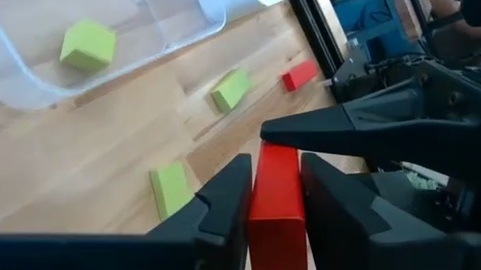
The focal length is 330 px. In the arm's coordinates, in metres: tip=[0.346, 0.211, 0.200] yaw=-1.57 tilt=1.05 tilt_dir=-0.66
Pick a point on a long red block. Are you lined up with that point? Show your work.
Long red block: pixel (276, 218)
Spot straight below the gripper: (280, 170)
Offset right in the image: about -0.021 m
Offset up in the image: about -0.017 m
Image right, in the arm's axes = (cos(yaw), sin(yaw)) = (cos(-1.57), sin(-1.57)) = (0.001, -1.000)
Image up, in the arm's axes = (-sin(yaw), cos(yaw)) = (1.000, 0.001)
Move = offset right * image right + offset up * image up = -0.021 * (0.001, -1.000) + (-0.017) * (1.000, 0.001) = (-0.017, 0.021) m
Target = tip + move = (0.346, 0.211) + (-0.017, 0.021) = (0.329, 0.232) m
Length of the move = sqrt((-0.017)^2 + 0.021^2) = 0.027 m
Lined up (within 0.02 m)? 0.027 >= 0.02, so no
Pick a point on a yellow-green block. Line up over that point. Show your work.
Yellow-green block: pixel (87, 42)
Spot straight below the gripper: (280, 170)
Offset right in the image: about -0.016 m
Offset up in the image: about 0.130 m
Image right, in the arm's axes = (cos(yaw), sin(yaw)) = (cos(-1.57), sin(-1.57)) = (0.001, -1.000)
Image up, in the arm's axes = (-sin(yaw), cos(yaw)) = (1.000, 0.001)
Move = offset right * image right + offset up * image up = -0.016 * (0.001, -1.000) + 0.130 * (1.000, 0.001) = (0.130, 0.016) m
Target = tip + move = (0.346, 0.211) + (0.130, 0.016) = (0.476, 0.227) m
Length of the move = sqrt(0.130^2 + 0.016^2) = 0.131 m
Lined up already (within 0.02 m)? 0.131 >= 0.02, so no
